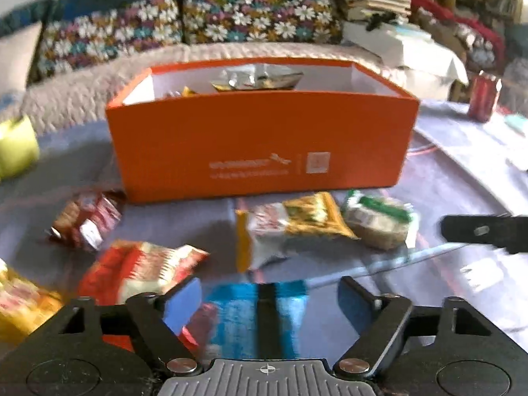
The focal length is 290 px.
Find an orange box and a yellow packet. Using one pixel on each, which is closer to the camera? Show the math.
Orange box: at (340, 131), depth ≈ 25.1 cm
Yellow packet: at (270, 230), depth ≈ 21.0 cm
Compare the depths: 21.0 < 25.1
Closer to the camera: yellow packet
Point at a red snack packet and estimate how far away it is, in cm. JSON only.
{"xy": [83, 225], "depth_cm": 20.7}
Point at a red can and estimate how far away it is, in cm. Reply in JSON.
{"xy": [486, 90], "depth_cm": 48.6}
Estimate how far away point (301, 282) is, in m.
0.194
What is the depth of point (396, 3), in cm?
109.5
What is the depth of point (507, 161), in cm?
38.5
